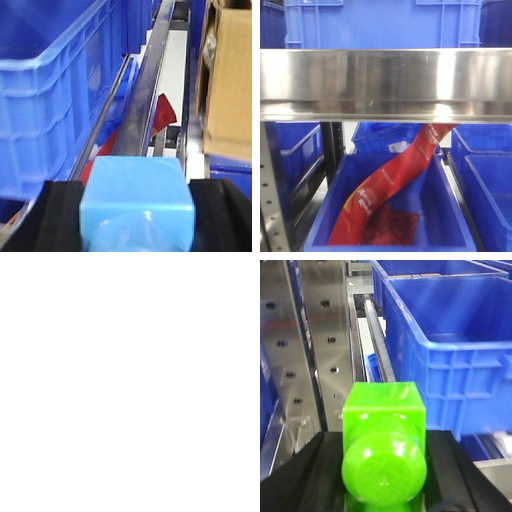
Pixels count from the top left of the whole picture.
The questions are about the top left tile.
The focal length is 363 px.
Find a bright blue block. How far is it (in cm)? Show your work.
Pixel: (137, 200)
Edge pixels: (79, 225), (193, 226)
Span in the image = √((193 - 79)² + (226 - 225)²) = 114 px
True span ≈ 2.9 cm
Depth = focal length · true span / span in the image = 363 · 2.9 / 114 = 9.2 cm
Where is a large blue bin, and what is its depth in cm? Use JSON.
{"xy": [10, 68], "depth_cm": 31.9}
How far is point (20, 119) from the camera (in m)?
0.351
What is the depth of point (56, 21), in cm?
74.2
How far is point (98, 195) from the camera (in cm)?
9.5
